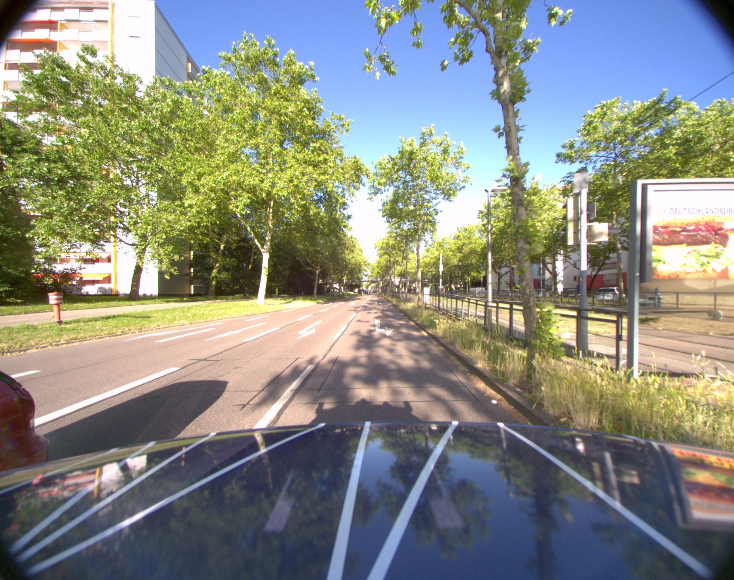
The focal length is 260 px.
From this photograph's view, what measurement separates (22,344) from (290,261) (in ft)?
146

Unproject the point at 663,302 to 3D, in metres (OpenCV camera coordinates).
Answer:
(3.54, 0.12, 3.10)

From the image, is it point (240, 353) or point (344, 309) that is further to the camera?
point (344, 309)

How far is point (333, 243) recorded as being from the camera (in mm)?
43180

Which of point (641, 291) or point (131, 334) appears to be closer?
point (641, 291)

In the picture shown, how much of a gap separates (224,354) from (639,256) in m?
8.86

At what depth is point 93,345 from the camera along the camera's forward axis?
888cm

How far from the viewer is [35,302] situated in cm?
1487

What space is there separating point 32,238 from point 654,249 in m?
22.3

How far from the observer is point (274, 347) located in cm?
800

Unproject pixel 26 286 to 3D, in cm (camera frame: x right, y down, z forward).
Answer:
(-1910, -34, 1439)

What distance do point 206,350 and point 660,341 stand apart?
32.3 ft

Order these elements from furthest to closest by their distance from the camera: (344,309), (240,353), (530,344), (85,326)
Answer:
(344,309) → (85,326) → (240,353) → (530,344)

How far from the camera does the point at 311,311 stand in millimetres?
21078

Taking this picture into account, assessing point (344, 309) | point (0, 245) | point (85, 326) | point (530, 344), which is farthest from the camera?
point (344, 309)

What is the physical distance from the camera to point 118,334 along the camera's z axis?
10.00 meters

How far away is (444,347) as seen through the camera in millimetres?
6655

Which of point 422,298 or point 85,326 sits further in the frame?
point 422,298

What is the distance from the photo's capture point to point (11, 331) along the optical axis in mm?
8882

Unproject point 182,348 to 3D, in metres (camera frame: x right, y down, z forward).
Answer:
(-5.93, 1.78, 8.22)

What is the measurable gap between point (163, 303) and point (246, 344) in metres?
17.1

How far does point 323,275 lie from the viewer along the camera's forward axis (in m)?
75.2

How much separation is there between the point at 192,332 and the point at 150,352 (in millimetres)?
3911
